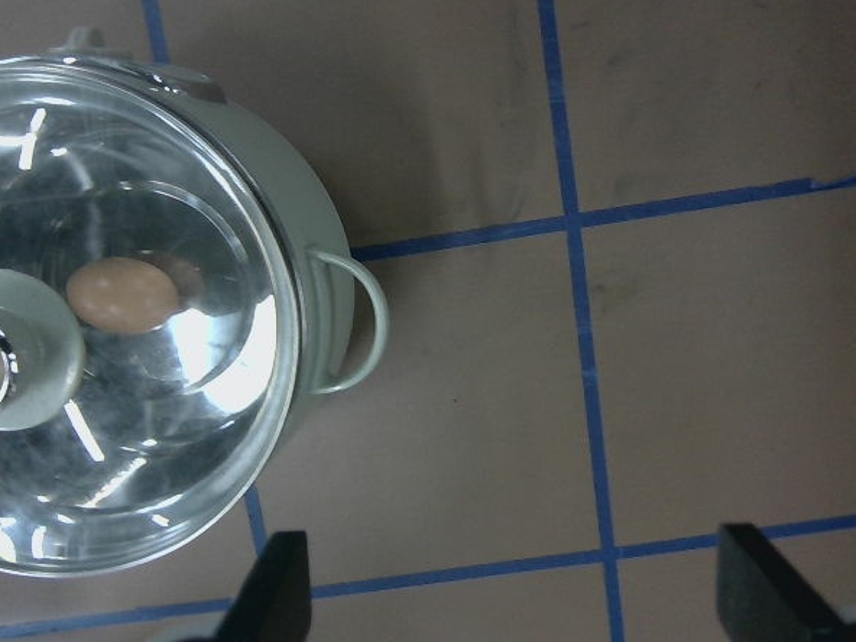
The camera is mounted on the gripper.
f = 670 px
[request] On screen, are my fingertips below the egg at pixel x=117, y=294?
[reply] yes
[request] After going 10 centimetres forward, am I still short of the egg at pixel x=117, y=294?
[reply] yes
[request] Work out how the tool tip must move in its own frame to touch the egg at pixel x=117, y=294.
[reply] 20.1 centimetres to the left, 3.9 centimetres up, 21.5 centimetres forward
